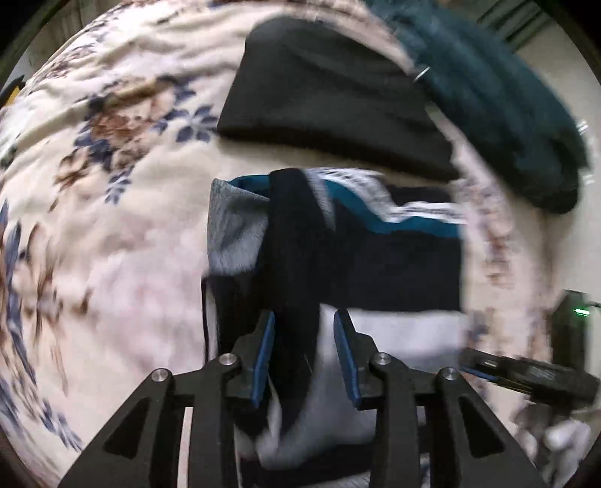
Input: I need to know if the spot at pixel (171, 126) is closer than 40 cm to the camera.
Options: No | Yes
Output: Yes
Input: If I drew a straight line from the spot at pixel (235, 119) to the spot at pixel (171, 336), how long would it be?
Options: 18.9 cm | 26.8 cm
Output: 18.9 cm
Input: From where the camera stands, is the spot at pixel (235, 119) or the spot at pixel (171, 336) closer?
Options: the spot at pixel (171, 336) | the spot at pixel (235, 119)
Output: the spot at pixel (171, 336)
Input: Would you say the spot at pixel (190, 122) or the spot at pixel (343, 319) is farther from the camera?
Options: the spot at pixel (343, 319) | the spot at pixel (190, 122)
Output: the spot at pixel (190, 122)
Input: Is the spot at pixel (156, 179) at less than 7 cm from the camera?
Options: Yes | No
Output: No
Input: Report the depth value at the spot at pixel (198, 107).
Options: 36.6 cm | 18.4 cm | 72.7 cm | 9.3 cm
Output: 18.4 cm
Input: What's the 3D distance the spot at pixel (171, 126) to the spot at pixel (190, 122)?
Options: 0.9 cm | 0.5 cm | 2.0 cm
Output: 2.0 cm
